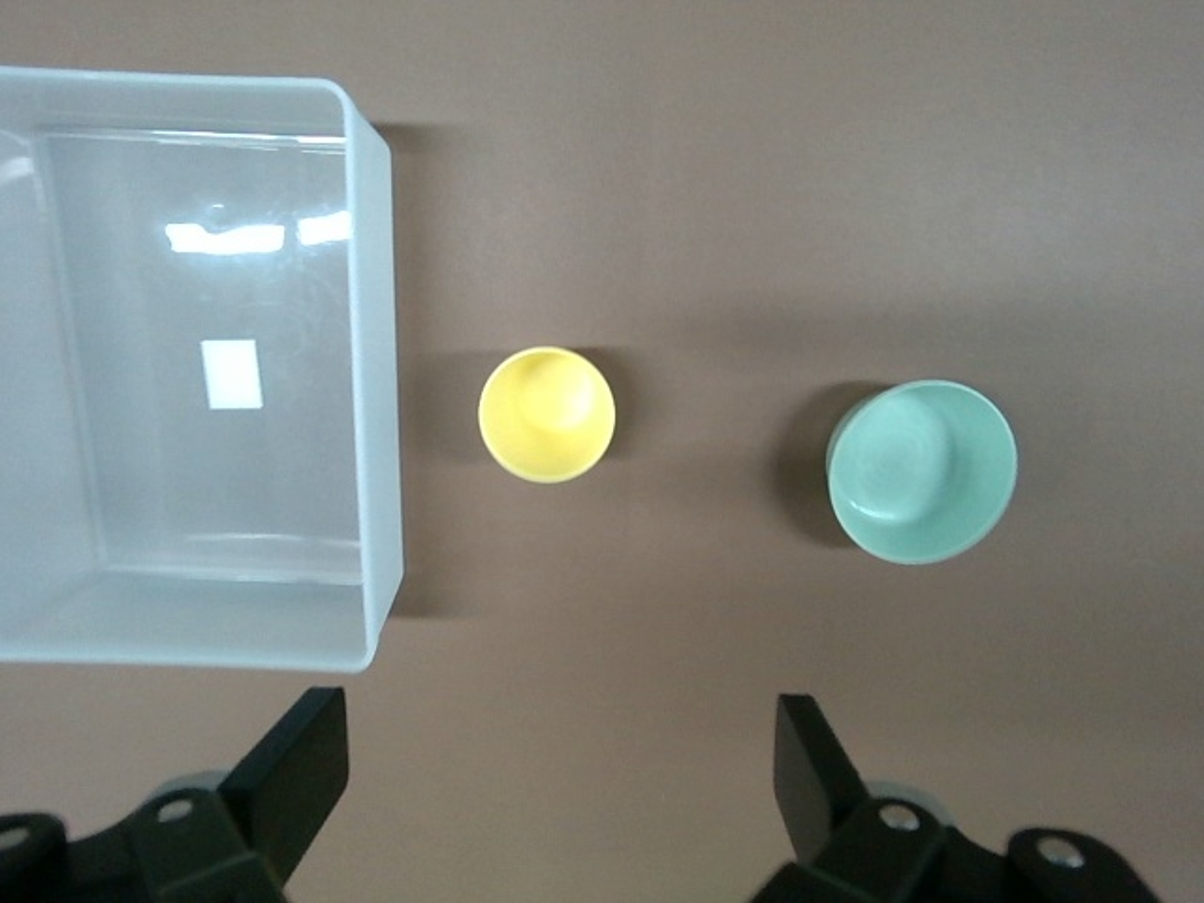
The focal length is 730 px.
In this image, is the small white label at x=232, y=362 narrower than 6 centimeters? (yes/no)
yes
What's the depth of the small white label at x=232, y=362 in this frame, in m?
Around 0.486 meters.
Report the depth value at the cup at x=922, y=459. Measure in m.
The depth is 0.506 meters.
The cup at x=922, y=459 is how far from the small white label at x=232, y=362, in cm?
It's about 47.6 centimeters.
